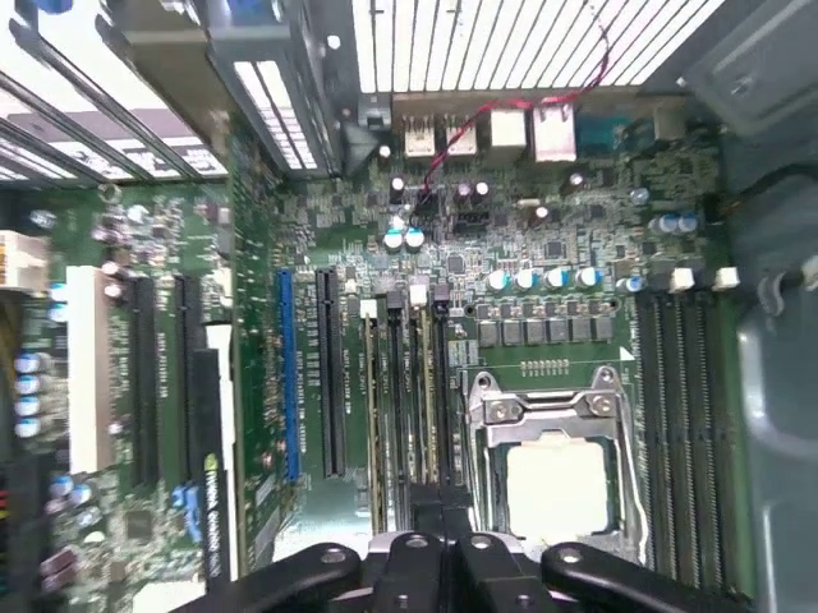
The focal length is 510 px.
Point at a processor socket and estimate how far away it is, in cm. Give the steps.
Location: (552, 476)
Edges: (471, 471), (634, 464)
Size in pixels = sqrt((634 - 471)^2 + (471 - 464)^2) = 163 px
True size: about 7.3 cm
Distance from the camera = focal length * true size / size in pixels = 510 * 7.3 / 163 = 22.8 cm
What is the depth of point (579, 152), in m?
0.23
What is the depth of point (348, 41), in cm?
16.0
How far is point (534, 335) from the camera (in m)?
0.22
